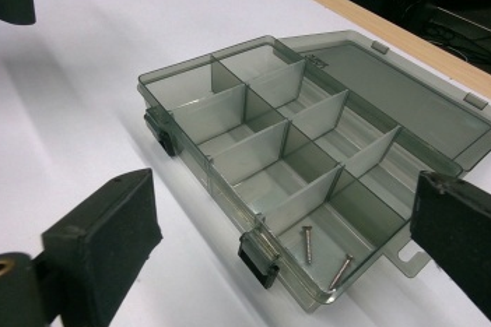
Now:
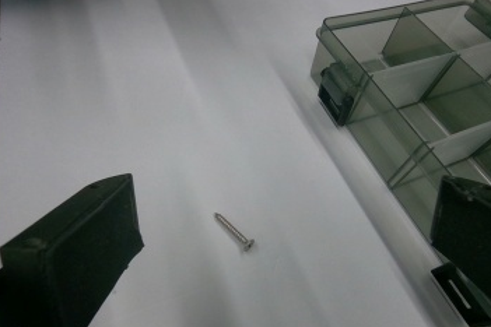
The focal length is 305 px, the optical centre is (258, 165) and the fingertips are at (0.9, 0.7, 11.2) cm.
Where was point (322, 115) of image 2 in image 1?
[159, 150]
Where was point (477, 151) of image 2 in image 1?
[281, 154]
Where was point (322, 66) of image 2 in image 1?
[144, 112]
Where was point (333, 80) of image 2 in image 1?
[151, 122]
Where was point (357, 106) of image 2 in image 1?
[175, 139]
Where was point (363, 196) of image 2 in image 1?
[190, 208]
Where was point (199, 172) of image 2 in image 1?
[44, 220]
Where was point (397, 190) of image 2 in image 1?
[216, 198]
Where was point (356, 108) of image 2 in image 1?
[175, 140]
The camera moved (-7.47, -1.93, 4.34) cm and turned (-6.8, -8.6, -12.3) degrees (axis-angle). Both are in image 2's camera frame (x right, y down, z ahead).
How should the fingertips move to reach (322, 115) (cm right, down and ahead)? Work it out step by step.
In image 1: (159, 150)
Lens distortion: small
Without the rotation = (159, 150) rotated by (6.8, 8.6, 12.3) degrees = (215, 99)
Parallax in x = 215 - 322 = -107 px
Pixels from centre = 215 - 258 = -43 px
Depth = (focal length × move right - pixels from centre × move ahead) / parallax = (305 × (-7.47) - (-43) × 4.34) / (-107) = (-2278.35 - (-186.62)) / (-107) = -2091.73 / (-107) = 19.5 cm
Right of the camera = (x - centre x) × depth / focal length = (322 - 258) × 19.5 / 305 = 4.1 cm
Down from the camera = (y - centre y) × depth / focal length = (115 - 165) × 19.5 / 305 = -3.2 cm
From the fingertips = (right, down, depth) - fingertips = (4.1, -3.2, 19.5) - (0.9, 0.7, 11.2) = (3.2, -3.9, 8.3) cm
Between the fingers? no
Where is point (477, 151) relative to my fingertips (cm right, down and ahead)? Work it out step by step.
In image 1: (281, 154)
Lens distortion: small
Without the rotation = (281, 154) rotated by (6.8, 8.6, 12.3) degrees = (334, 127)
Parallax in x = 334 - 477 = -143 px
Pixels from centre = 334 - 258 = 76 px
Depth = (focal length × move right - pixels from centre × move ahead) / parallax = (305 × (-7.47) - 76 × 4.34) / (-143) = (-2278.35 - 329.84) / (-143) = -2608.19 / (-143) = 18.2 cm
Right of the camera ≈ 13.2 cm
Down from the camera ≈ -0.8 cm
From the fingertips = (right, down, depth) - fingertips = (13.2, -0.8, 18.2) - (0.9, 0.7, 11.2) = (12.3, -1.5, 7.0) cm
Between the fingers? no
